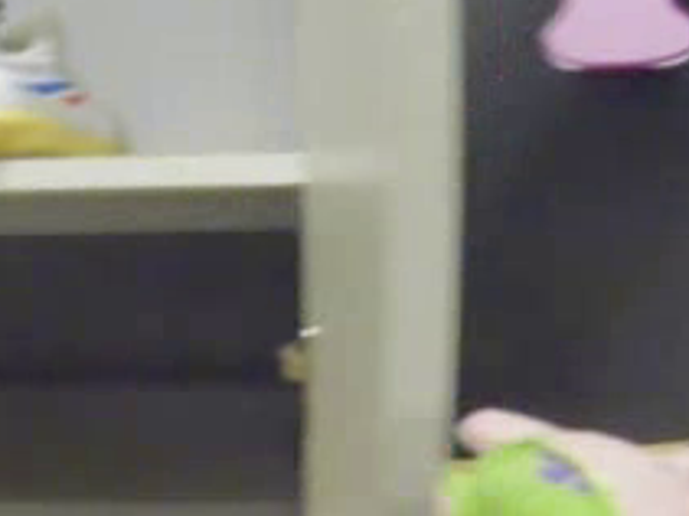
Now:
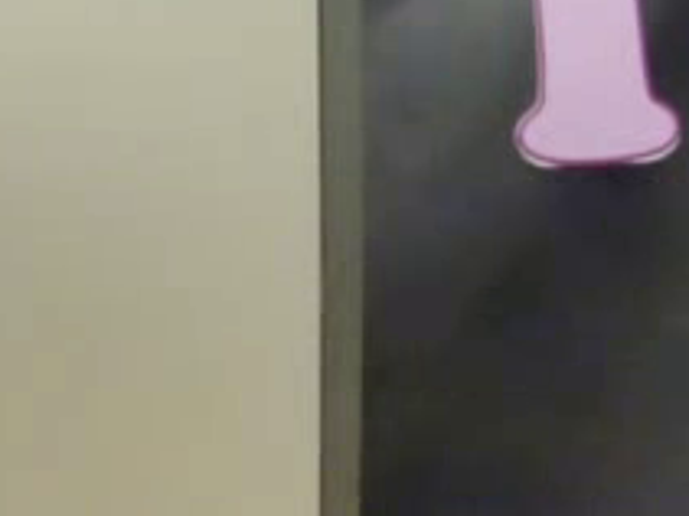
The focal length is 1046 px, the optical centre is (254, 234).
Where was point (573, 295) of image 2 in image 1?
[598, 196]
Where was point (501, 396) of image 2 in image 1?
[529, 283]
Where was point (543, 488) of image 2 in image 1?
[568, 368]
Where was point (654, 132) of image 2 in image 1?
[677, 38]
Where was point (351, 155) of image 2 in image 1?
hidden
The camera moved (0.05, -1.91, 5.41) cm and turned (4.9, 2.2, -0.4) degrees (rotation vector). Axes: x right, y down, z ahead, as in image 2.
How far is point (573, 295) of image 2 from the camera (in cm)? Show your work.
Match in image 1: (598, 196)
Lens distortion: too large to triangulate
Estimated depth ≈ 96.5 cm
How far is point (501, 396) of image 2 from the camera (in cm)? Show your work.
Match in image 1: (529, 283)
Lens distortion: too large to triangulate
Estimated depth ≈ 97.0 cm
